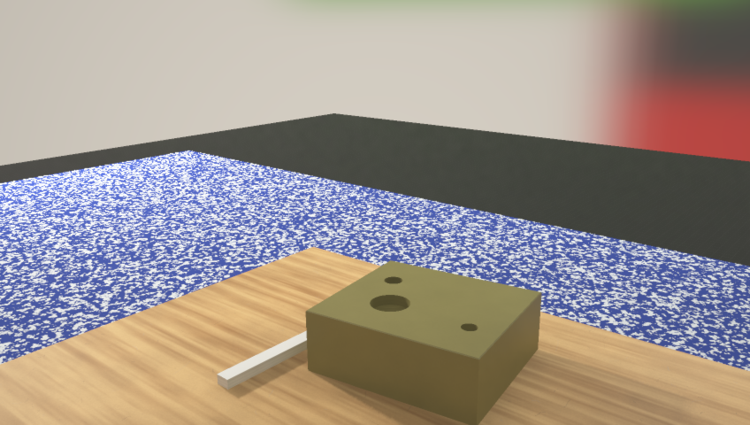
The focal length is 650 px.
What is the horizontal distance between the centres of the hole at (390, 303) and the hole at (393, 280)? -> Approx. 3.3 cm.
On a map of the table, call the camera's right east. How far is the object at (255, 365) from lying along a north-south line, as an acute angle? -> Approx. 41 deg.
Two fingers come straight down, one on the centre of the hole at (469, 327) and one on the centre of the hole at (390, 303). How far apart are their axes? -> Approx. 5.0 cm.
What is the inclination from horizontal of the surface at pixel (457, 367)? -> Approx. 90 deg.
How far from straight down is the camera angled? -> Approx. 74 deg.
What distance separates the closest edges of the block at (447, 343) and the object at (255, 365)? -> Approx. 1.1 cm.
